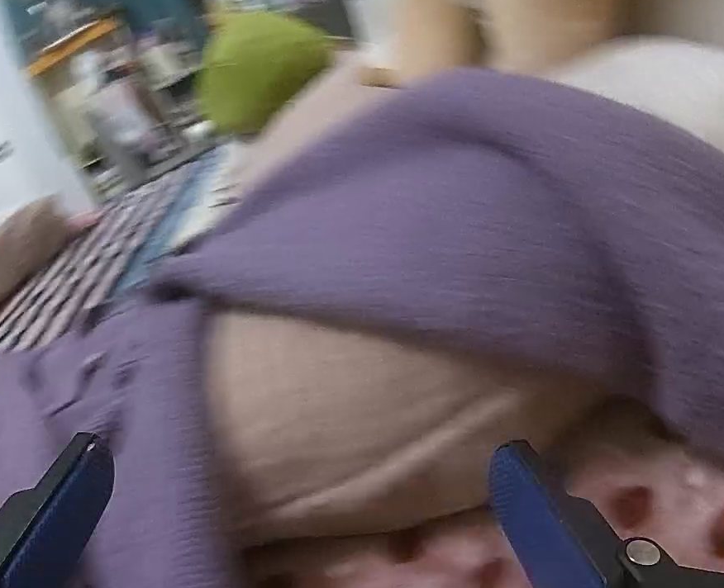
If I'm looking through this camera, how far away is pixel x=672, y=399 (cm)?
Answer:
About 14.8 cm.
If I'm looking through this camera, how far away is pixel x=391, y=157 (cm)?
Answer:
23.6 cm.
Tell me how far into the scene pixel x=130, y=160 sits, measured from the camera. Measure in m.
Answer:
It's roughly 1.844 m from the lens.
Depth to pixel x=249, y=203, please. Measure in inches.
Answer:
Estimated at 14.0 in.
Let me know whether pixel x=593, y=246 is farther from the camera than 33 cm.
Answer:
no
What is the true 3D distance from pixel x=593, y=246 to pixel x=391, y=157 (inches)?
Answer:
About 4.3 in apart.
